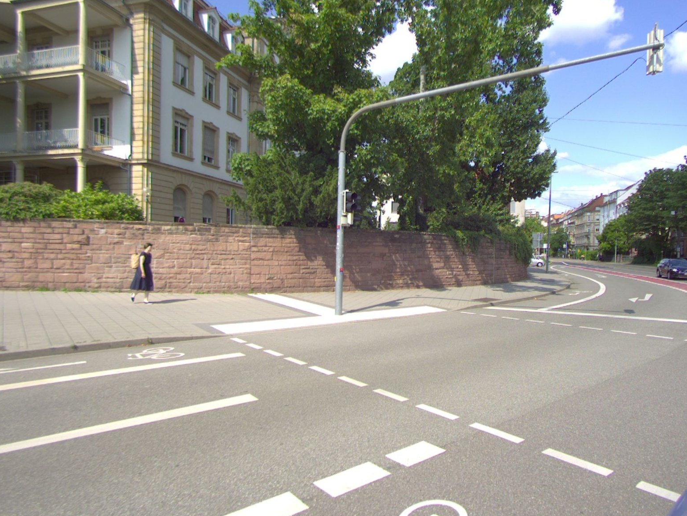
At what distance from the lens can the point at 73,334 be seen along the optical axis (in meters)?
8.01

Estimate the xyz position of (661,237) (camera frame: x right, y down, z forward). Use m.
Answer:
(51.77, -3.13, 69.52)

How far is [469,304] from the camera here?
13910mm

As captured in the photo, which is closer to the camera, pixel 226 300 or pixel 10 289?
pixel 226 300

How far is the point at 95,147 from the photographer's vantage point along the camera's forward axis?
27232 mm

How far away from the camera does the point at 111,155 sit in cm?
2560

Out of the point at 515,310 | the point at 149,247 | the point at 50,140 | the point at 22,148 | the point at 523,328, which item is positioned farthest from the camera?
the point at 50,140

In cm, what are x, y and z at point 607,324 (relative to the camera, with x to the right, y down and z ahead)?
(623, 151, 1014)

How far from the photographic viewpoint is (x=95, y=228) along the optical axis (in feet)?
47.3

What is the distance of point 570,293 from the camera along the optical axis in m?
19.2

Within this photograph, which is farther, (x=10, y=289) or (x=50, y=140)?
(x=50, y=140)

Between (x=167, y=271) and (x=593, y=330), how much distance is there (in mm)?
12557

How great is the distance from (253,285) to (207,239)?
2146 mm

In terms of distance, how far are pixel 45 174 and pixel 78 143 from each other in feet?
21.8

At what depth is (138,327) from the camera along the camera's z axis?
8.82 m

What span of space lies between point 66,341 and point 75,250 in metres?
8.01

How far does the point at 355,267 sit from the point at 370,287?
1.04 metres

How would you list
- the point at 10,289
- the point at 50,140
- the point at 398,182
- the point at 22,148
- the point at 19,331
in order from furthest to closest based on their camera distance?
the point at 50,140 → the point at 22,148 → the point at 398,182 → the point at 10,289 → the point at 19,331

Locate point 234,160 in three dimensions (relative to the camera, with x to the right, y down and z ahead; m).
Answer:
(-4.18, -3.61, 17.13)

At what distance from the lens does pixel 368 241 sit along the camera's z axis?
17255 mm

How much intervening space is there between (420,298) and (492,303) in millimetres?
2460

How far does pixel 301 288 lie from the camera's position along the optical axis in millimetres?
16168

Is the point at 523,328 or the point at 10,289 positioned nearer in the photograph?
the point at 523,328
